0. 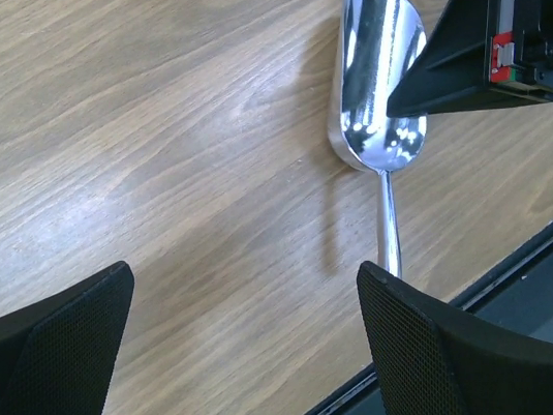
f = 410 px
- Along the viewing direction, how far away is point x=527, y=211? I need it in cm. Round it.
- 30 centimetres.
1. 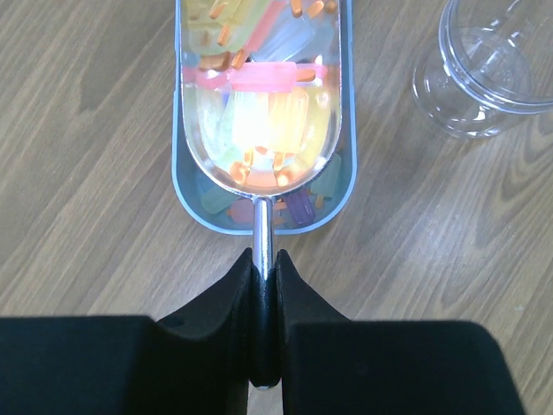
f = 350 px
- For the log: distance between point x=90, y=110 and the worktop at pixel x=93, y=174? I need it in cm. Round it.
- 5 centimetres.
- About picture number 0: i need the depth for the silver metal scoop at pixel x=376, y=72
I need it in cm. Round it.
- 24 centimetres.
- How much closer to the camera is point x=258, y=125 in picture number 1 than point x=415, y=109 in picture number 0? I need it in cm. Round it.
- 9 centimetres.
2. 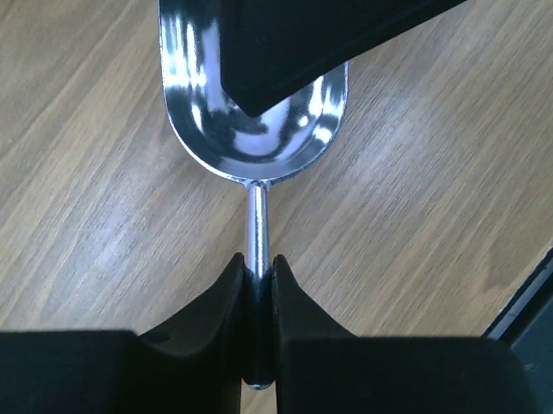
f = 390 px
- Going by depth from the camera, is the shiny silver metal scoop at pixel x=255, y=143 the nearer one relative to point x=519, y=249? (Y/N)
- Y.
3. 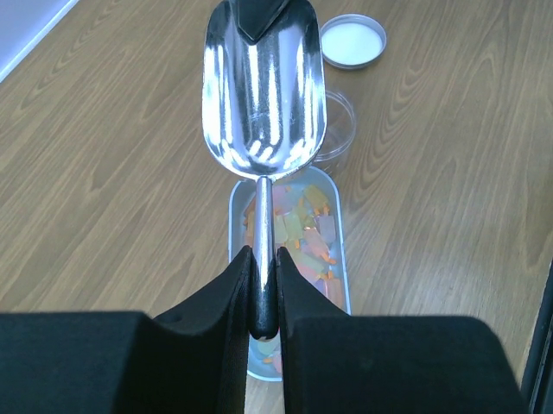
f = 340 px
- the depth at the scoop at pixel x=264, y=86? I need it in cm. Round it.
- 18 centimetres.
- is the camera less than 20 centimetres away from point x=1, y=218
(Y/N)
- N.
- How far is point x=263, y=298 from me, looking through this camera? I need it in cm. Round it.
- 12 centimetres.
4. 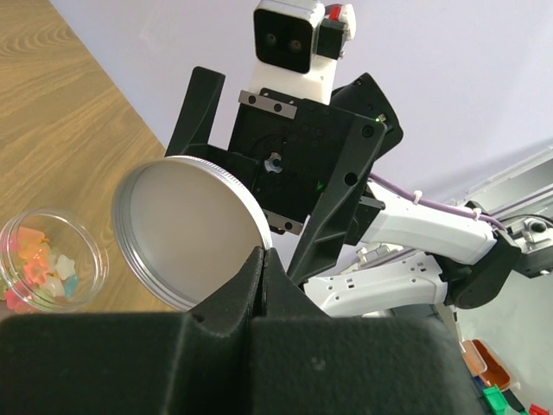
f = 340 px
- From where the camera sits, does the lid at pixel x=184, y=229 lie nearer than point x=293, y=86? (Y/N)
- Y.
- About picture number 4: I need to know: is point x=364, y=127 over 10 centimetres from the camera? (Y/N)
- Y.
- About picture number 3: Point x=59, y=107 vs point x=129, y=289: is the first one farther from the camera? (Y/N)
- Y.
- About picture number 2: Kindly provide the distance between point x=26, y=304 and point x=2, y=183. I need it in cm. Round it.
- 5 centimetres.
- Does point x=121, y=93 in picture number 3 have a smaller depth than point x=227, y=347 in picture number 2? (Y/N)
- N.
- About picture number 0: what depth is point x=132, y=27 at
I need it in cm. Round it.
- 24 centimetres.
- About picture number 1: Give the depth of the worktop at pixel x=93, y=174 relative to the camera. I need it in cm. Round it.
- 24 centimetres.
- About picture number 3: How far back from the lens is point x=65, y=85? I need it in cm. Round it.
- 46 centimetres.
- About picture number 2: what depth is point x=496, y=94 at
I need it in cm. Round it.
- 19 centimetres.
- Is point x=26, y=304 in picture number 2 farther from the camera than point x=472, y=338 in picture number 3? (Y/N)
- Y.
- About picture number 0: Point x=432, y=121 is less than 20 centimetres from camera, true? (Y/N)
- N.
